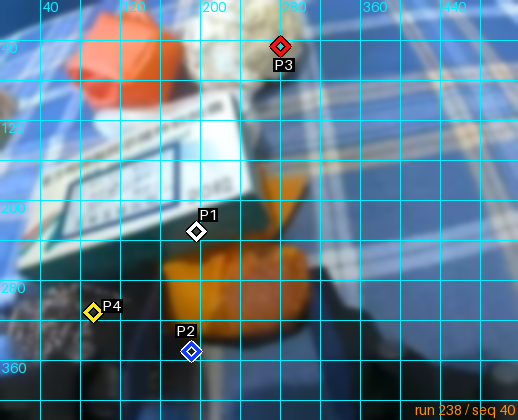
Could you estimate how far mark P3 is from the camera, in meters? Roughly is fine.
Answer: Roughly 0.17 meters.
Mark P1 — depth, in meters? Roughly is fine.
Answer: Looks like 0.11 meters.
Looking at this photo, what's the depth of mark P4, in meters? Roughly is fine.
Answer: Maybe 0.11 meters.
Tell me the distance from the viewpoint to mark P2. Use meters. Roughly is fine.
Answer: About 0.13 meters.
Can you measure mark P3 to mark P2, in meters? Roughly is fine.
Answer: Approximately 0.14 meters.
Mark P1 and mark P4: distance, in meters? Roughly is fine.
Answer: Best guess: 0.04 meters.
